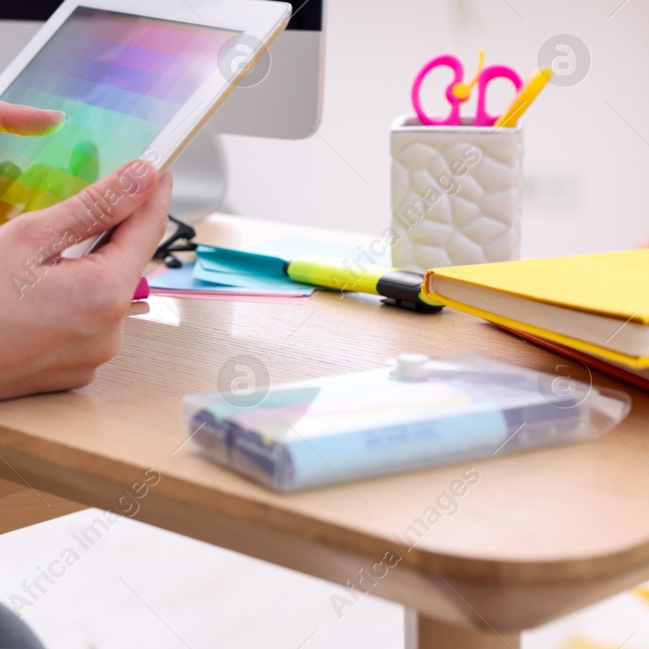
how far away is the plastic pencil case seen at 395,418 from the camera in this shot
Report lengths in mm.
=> 660
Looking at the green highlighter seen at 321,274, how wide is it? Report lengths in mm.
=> 17
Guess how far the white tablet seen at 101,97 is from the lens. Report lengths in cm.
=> 84.9
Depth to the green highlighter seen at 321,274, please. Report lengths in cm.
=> 90.4
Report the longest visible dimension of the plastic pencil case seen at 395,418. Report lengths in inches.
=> 7.1
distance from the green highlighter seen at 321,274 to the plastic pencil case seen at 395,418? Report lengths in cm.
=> 24.9
